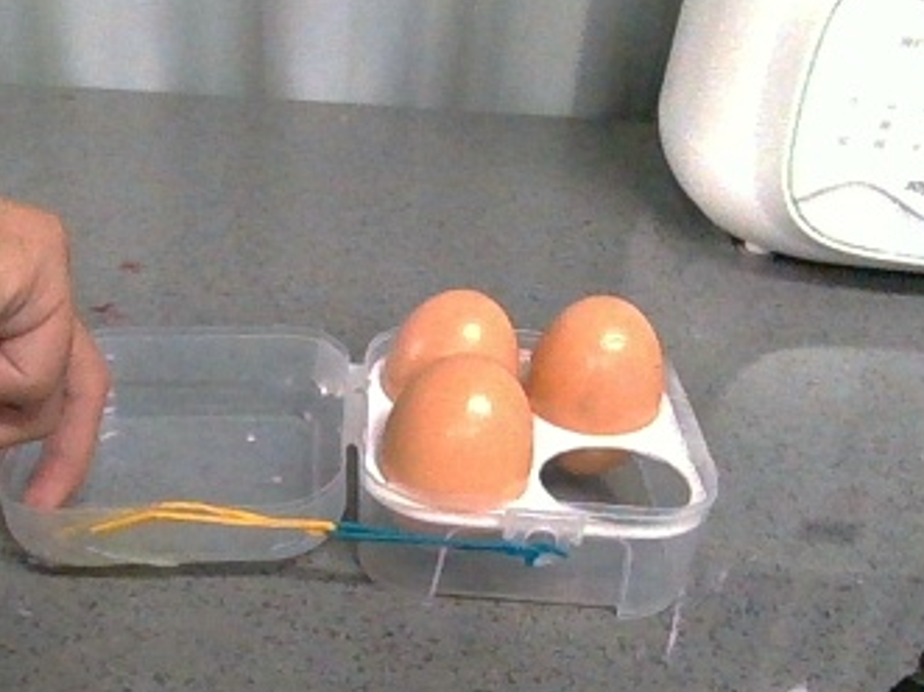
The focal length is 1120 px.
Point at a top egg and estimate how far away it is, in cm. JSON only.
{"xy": [462, 319], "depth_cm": 34.0}
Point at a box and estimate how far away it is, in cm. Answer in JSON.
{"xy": [227, 417], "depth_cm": 40.2}
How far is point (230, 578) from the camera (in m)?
0.324
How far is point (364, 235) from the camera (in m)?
0.552
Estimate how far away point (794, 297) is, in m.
0.509
